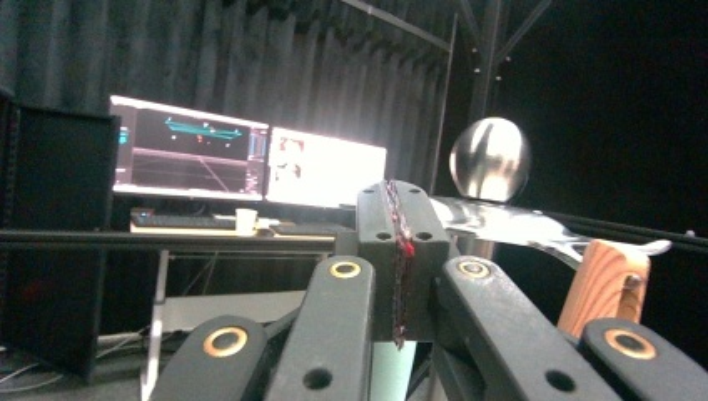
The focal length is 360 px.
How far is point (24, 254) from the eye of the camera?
1.45 m

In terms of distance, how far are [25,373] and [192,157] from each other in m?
1.15

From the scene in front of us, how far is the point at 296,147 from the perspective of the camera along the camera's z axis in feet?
5.52

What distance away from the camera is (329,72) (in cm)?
215.7

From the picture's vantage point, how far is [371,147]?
1.90m

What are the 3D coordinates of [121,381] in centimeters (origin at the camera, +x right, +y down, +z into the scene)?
(-100.3, 77.7, 154.7)

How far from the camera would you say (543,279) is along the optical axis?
1303 millimetres

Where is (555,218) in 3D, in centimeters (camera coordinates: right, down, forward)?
(70.7, 5.9, 126.8)

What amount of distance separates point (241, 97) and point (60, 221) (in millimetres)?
979

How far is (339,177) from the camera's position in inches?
71.71

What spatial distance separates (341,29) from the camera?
216.5 centimetres

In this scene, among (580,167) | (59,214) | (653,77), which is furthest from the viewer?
(59,214)

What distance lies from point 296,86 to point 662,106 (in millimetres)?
1631

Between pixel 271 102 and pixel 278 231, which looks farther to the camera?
pixel 271 102

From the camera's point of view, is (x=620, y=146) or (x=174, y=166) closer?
(x=620, y=146)

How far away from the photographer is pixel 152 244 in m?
0.95

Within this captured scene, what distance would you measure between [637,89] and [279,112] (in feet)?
5.21
